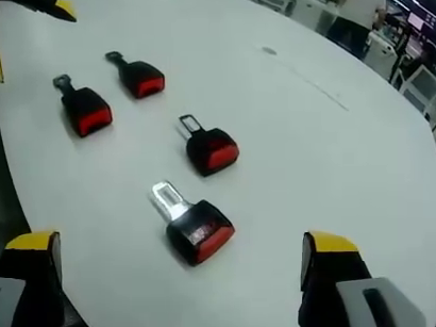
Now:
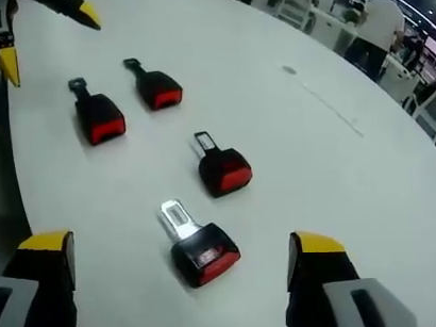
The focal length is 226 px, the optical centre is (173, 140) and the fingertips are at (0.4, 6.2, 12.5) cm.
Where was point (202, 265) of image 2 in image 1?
[197, 241]
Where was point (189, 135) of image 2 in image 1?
[174, 119]
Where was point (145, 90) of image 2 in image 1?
[128, 80]
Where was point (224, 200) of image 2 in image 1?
[213, 178]
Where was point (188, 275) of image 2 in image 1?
[185, 253]
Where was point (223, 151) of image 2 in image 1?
[209, 132]
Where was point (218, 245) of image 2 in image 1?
[211, 221]
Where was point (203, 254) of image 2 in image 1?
[197, 230]
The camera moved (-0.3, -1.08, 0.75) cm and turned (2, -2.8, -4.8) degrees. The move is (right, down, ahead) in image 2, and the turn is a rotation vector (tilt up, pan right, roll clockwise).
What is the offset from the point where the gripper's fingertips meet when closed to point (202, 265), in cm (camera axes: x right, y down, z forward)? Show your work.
In image 1: (197, 241)
Lens distortion: too large to triangulate
Depth by eye ≈ 17.1 cm
Right of the camera ≈ 2.5 cm
Down from the camera ≈ 10.7 cm
Offset = (right, down, depth) - fingertips = (2.5, 10.7, 17.1) - (0.4, 6.2, 12.5) = (2.1, 4.5, 4.6) cm
Between the fingers? no
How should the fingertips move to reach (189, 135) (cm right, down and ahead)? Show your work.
In image 1: (174, 119)
Lens distortion: small
Without the rotation = (174, 119) rotated by (-2, 2.8, 4.8) degrees = (186, 128)
Shift in y = 128 - 135 = -7 px, too small to triangulate
Depth by eye ≈ 31.8 cm
Right of the camera = (x - centre x) · depth / focal length = (189 - 173) · 31.8 / 226 = 2.3 cm
Down from the camera = (y - centre y) · depth / focal length = (135 - 140) · 31.8 / 226 = -0.7 cm
Offset = (right, down, depth) - fingertips = (2.3, -0.7, 31.8) - (0.4, 6.2, 12.5) = (1.9, -6.9, 19.3) cm
Between the fingers? no
